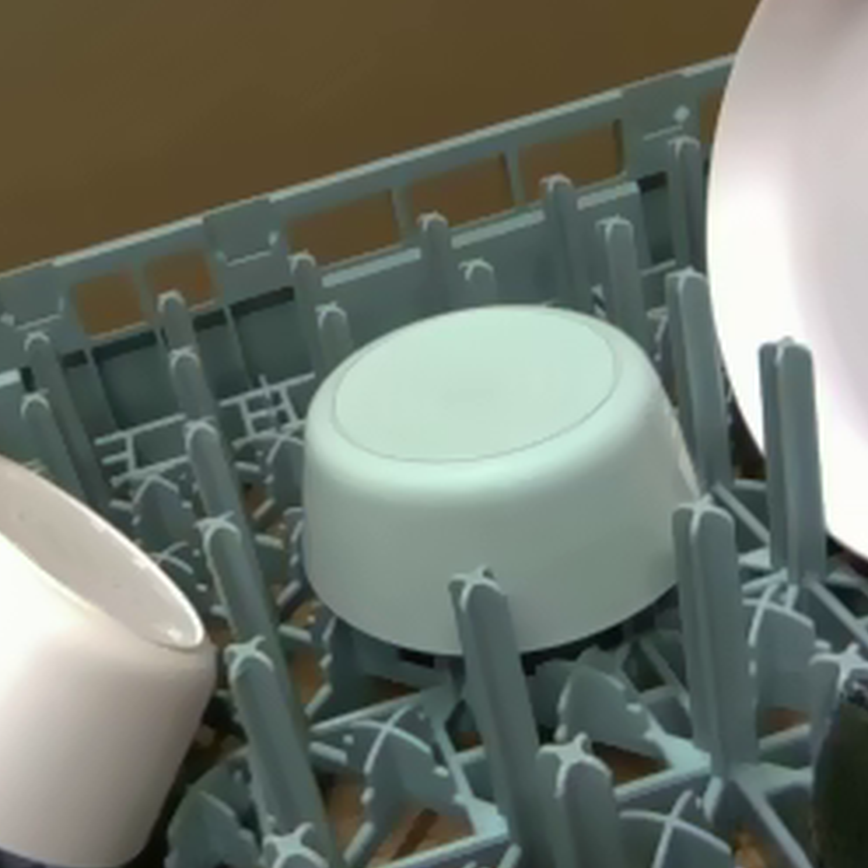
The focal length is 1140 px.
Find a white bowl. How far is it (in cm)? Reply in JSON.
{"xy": [495, 442], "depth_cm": 28.5}
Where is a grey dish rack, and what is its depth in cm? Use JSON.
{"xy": [516, 740], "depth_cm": 26.4}
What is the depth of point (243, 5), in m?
0.562
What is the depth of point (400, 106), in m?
0.591
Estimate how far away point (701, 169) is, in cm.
48.6
